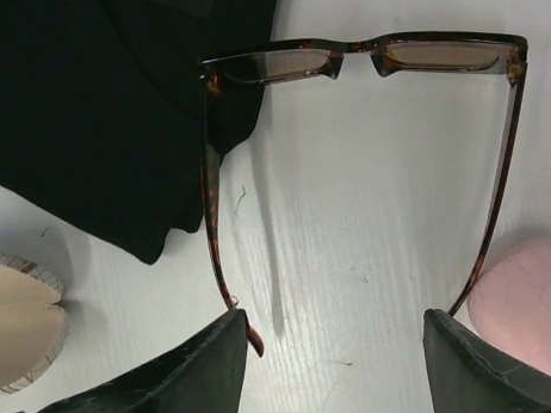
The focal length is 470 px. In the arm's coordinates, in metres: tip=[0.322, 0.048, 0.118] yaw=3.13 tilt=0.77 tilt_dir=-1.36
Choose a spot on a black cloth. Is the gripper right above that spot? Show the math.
Black cloth: at (80, 85)
Going straight down, the gripper lands at: (377, 269)
Error right in the image ~ -0.160 m
Error up in the image ~ 0.099 m
Image right, in the arm's axes = (cos(yaw), sin(yaw)) = (cos(3.13), sin(3.13)) = (-1.000, 0.012)
Image up, in the arm's axes = (-sin(yaw), cos(yaw)) = (-0.012, -1.000)
Move = error right * image right + error up * image up = -0.160 * (-1.000, 0.012) + 0.099 * (-0.012, -1.000) = (0.159, -0.101) m
New position = tip + move = (0.322, 0.048) + (0.159, -0.101) = (0.481, -0.053) m
Distance to move = sqrt(0.159**2 + (-0.101)**2) = 0.188 m
Lined up (within 0.02 m)? 0.188 >= 0.02, so no
